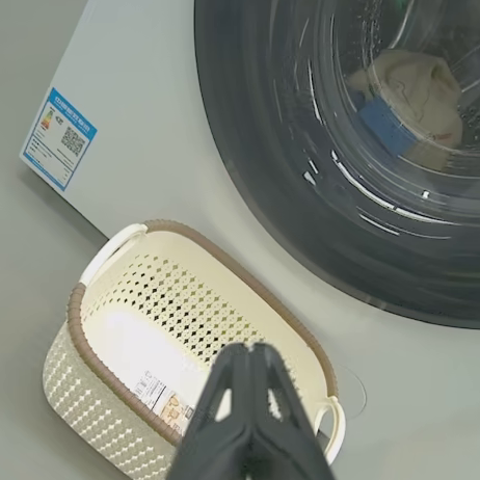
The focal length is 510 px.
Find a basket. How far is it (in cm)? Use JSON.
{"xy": [167, 300], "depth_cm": 60.1}
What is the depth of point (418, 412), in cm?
59.2
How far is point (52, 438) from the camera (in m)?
0.478
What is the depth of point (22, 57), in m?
0.744
